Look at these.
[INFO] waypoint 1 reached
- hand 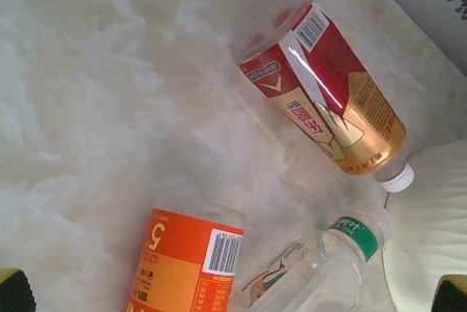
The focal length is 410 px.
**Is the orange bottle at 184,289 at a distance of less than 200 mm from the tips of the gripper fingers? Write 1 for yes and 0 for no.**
1

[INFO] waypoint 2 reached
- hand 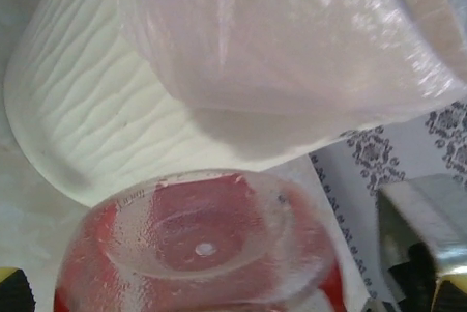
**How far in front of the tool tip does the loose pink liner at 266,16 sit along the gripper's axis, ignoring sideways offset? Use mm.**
96

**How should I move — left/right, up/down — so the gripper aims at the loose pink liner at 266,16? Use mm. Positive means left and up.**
-13, 47

